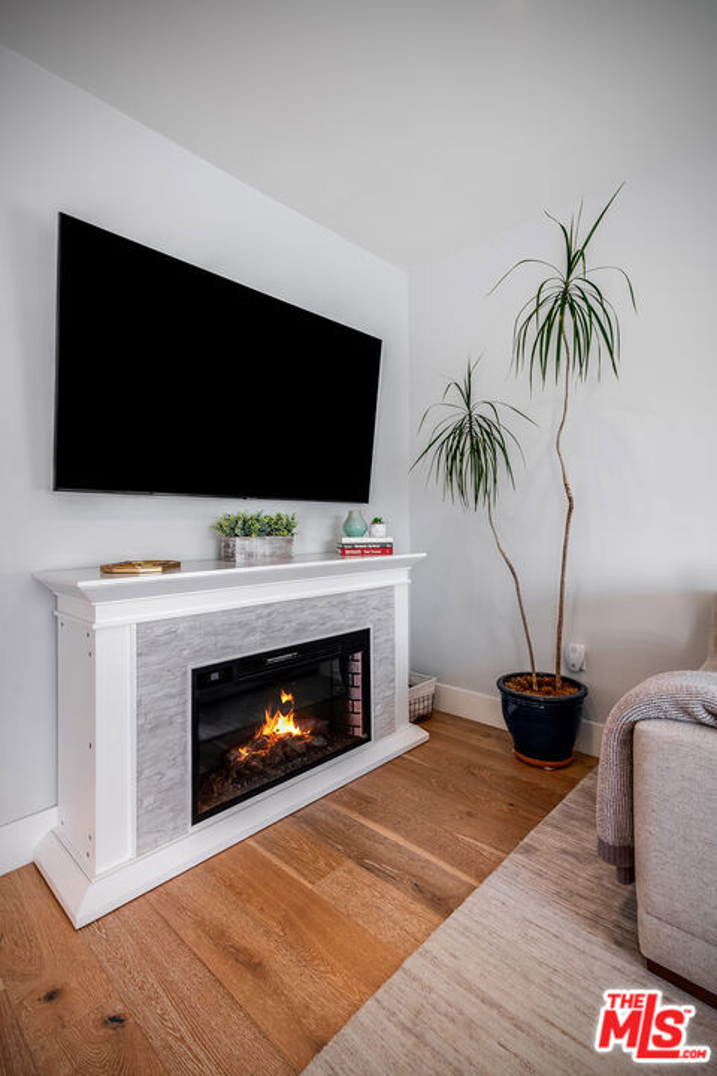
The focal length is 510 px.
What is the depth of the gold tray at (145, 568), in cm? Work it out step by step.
Opposite edges: (99, 569), (181, 566)
True span ≈ 24.1 cm
Apparent span = √((181 − 99)² + (569 − 566)²) = 82 px
Depth = focal length × true span / apparent span = 510 × 24.1 / 82 = 149.9 cm
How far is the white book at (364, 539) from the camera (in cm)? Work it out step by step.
Opposite edges: (341, 540), (393, 540)
True span ≈ 23.3 cm
Apparent span = 393 − 341 = 52 px
Depth = focal length × true span / apparent span = 510 × 23.3 / 52 = 228.5 cm
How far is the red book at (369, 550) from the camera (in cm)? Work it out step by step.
Opposite edges: (339, 551), (393, 551)
True span ≈ 23.8 cm
Apparent span = 393 − 339 = 54 px
Depth = focal length × true span / apparent span = 510 × 23.8 / 54 = 224.8 cm
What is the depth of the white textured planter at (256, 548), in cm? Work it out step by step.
Opposite edges: (218, 551), (294, 549)
True span ≈ 28.0 cm
Apparent span = √((294 − 218)² + (551 − 549)²) = 76 px
Depth = focal length × true span / apparent span = 510 × 28.0 / 76 = 187.9 cm
